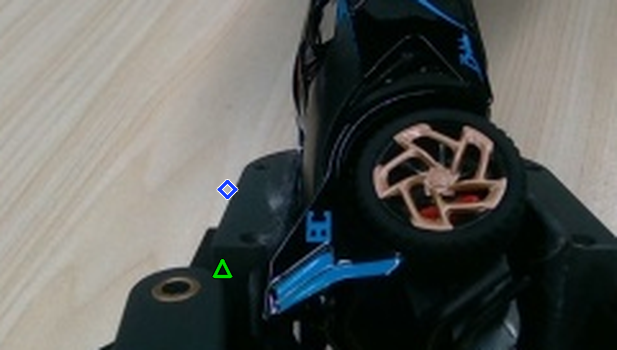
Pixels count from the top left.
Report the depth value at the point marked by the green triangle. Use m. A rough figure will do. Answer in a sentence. Looking through the camera, the point marked by the green triangle is about 0.07 m away.
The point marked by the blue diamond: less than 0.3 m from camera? Yep
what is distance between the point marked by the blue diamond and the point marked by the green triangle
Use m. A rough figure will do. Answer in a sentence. The point marked by the green triangle lies at a distance from the point marked by the blue diamond of about 0.09 m.
